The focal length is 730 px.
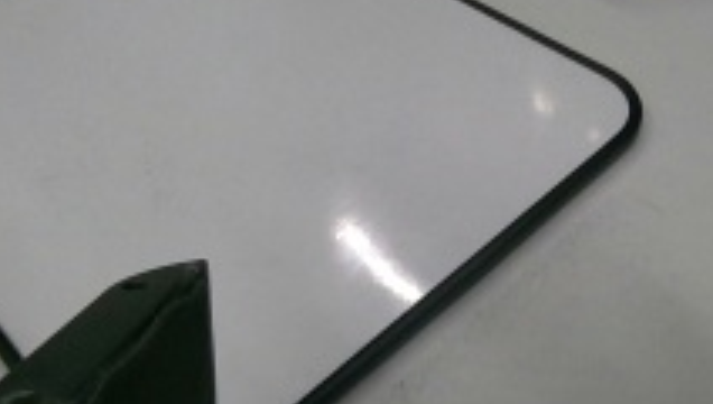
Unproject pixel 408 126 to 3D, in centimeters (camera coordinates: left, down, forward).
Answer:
(-1.4, -2.0, 19.6)

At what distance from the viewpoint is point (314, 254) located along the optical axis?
0.563 ft

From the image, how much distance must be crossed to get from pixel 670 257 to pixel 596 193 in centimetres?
2.4

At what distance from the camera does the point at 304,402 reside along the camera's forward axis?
147 mm

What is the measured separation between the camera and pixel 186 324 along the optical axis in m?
0.087

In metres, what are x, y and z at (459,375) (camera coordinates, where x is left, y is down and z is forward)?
(-0.022, 0.036, 0.150)

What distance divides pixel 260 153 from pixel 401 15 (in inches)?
2.69

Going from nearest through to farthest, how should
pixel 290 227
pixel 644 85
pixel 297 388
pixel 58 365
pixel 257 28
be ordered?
pixel 58 365 → pixel 297 388 → pixel 290 227 → pixel 644 85 → pixel 257 28

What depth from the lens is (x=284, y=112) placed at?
0.206m

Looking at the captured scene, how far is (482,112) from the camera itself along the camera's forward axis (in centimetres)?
19.6

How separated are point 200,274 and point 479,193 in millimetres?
98

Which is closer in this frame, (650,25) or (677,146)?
(677,146)

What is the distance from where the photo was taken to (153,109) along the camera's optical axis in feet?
0.704

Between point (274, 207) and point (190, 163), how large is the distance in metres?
0.030

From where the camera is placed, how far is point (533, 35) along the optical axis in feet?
0.706

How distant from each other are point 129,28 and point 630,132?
0.158m

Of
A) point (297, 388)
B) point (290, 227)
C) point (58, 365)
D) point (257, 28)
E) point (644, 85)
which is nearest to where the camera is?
point (58, 365)

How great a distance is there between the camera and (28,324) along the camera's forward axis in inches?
6.68

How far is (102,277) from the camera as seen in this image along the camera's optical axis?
0.176 m

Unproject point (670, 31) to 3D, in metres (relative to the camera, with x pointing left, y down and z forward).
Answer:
(-0.094, -0.051, 0.214)

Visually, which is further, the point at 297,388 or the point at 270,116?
the point at 270,116

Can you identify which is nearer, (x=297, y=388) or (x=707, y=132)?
(x=297, y=388)
